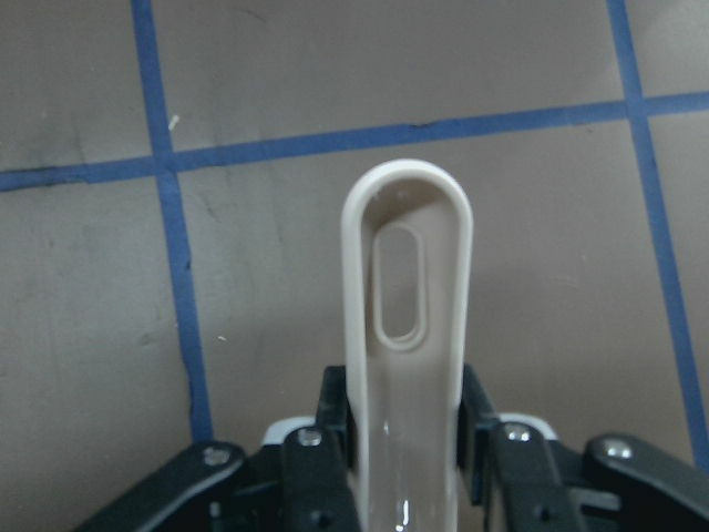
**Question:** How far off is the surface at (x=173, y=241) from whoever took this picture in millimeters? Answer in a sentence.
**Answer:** The range from the camera to the surface at (x=173, y=241) is 247 mm.

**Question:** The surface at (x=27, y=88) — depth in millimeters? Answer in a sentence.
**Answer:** Along the camera's viewing axis, the surface at (x=27, y=88) is 249 mm out.

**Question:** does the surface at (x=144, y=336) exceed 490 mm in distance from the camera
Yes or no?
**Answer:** No

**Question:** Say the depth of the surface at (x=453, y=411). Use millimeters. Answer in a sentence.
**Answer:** From the viewpoint of this photo, the surface at (x=453, y=411) is 141 mm away.

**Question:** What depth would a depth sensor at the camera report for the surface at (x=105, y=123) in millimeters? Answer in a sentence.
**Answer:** From where the picture was taken, the surface at (x=105, y=123) is about 249 mm away.

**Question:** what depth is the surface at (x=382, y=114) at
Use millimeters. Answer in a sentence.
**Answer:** The distance between the lens and the surface at (x=382, y=114) is 257 mm.

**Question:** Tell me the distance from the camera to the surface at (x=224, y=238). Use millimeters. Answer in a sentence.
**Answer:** Judging by eye, the surface at (x=224, y=238) is 248 mm from the camera.

